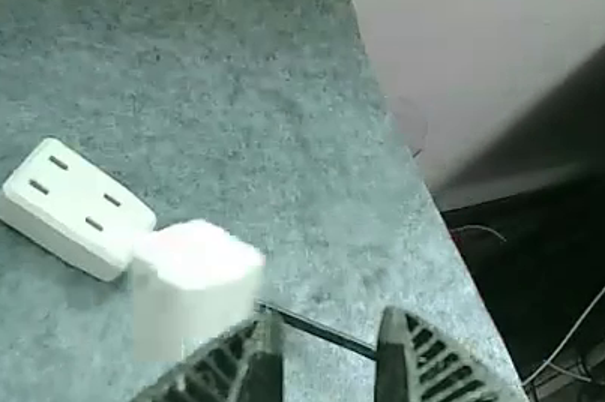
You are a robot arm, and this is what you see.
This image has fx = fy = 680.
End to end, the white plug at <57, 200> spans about 47mm.
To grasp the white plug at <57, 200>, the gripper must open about 33mm.
